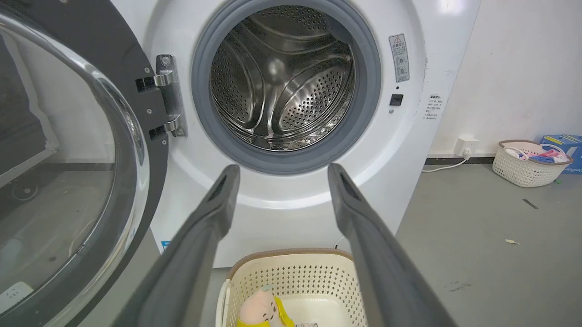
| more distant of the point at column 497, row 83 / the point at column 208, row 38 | The point at column 497, row 83 |
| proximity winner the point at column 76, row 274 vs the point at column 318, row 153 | The point at column 76, row 274 |
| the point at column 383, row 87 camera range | 40.9 cm |
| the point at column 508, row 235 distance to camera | 75.2 cm |
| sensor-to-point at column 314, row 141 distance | 51.0 cm |
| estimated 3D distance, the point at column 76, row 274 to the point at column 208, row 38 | 35.9 cm |
